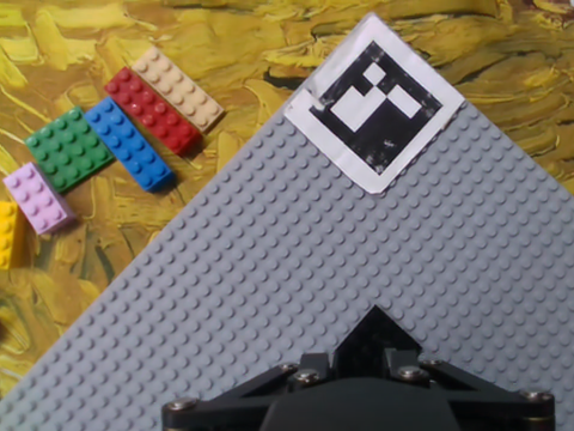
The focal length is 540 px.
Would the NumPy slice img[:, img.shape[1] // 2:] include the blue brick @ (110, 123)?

No

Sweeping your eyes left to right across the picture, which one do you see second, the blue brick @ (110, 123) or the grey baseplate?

The grey baseplate

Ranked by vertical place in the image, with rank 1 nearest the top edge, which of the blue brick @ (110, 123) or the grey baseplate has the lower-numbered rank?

The blue brick

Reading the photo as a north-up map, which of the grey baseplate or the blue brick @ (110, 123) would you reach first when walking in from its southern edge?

The grey baseplate

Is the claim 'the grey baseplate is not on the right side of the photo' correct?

No

